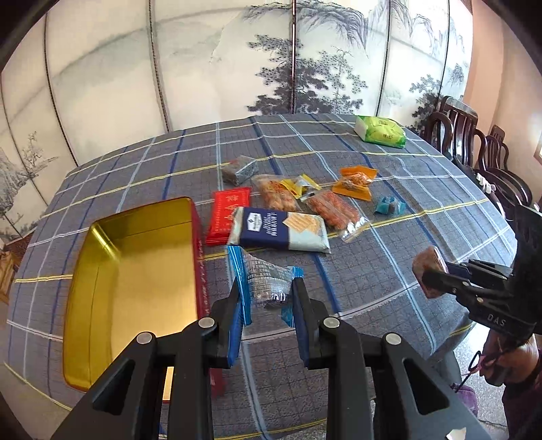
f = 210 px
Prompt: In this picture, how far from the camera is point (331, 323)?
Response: around 7.7 centimetres

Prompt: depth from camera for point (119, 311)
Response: around 19.7 centimetres

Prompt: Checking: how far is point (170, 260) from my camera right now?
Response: around 25.2 centimetres

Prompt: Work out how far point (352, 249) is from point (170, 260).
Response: around 24.1 centimetres

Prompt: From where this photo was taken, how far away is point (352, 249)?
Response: around 25.9 centimetres

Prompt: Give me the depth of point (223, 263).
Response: around 24.9 centimetres

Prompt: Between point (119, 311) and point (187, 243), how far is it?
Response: around 13.5 centimetres

